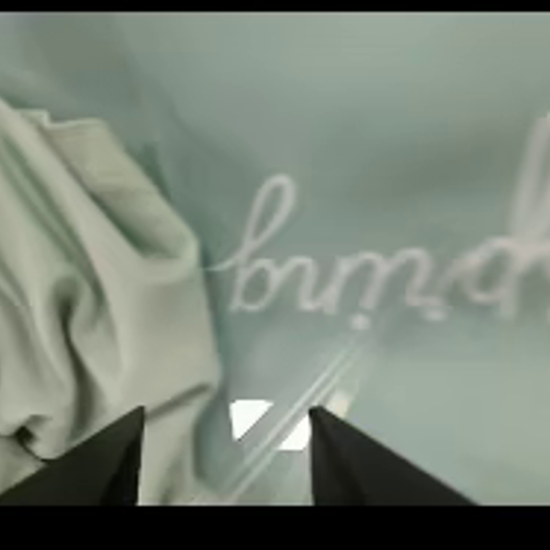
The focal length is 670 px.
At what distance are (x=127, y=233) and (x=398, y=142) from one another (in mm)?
88

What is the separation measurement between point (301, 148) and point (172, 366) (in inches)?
3.24

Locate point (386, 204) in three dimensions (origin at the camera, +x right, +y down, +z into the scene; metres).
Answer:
(0.028, -0.018, 0.172)

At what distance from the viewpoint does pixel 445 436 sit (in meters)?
0.189

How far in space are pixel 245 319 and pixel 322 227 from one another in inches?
1.61

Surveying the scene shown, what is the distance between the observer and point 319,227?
18.4 cm

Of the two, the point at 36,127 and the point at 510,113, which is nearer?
the point at 510,113

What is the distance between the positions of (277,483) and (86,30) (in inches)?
6.10

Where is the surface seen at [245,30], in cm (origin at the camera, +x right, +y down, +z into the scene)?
(-0.8, -6.2, 17.4)

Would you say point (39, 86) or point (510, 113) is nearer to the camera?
point (510, 113)

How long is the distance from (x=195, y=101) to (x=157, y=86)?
0.044 ft

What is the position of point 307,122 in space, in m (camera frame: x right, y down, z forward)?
(0.008, -0.039, 0.174)

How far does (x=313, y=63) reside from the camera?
16.9 centimetres

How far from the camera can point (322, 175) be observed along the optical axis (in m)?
0.178

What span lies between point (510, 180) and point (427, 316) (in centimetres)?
4.0

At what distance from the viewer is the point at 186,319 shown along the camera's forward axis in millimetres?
209

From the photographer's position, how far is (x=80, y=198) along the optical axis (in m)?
0.206

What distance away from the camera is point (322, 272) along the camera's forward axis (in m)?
0.188

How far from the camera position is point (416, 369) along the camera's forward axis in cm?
18.6

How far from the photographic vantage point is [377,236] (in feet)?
0.580
